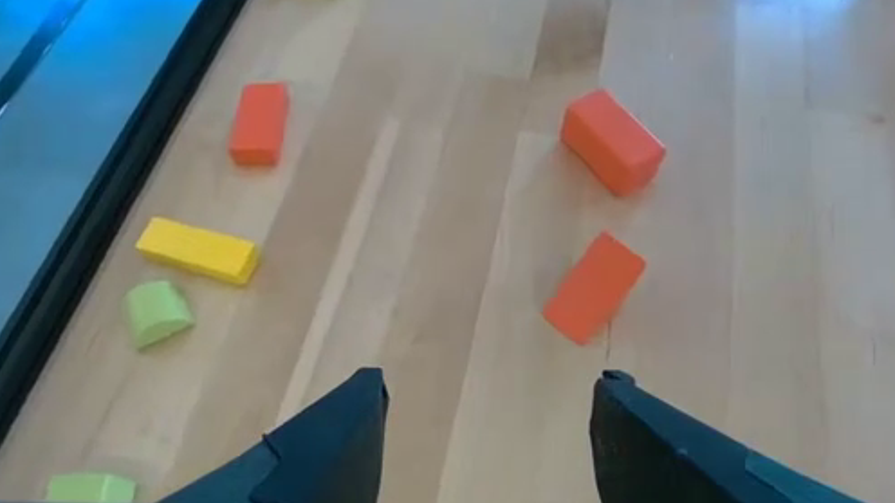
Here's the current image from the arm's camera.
(1) Would a 6 centimetres slot accommodate the green block at x=161, y=318 widthwise? (Y/N)
Solution: Y
(2) please estimate depth for the green block at x=161, y=318
(Unit: cm) Leave out the unit.
Solution: 33.2
(3) What depth does the camera see the yellow block at x=201, y=251 at? (Unit: cm) Leave out the unit.
Solution: 35.3
(4) The yellow block at x=201, y=251 and the green block at x=161, y=318: distance? (Unit: cm) Leave out the unit.
Solution: 4.7
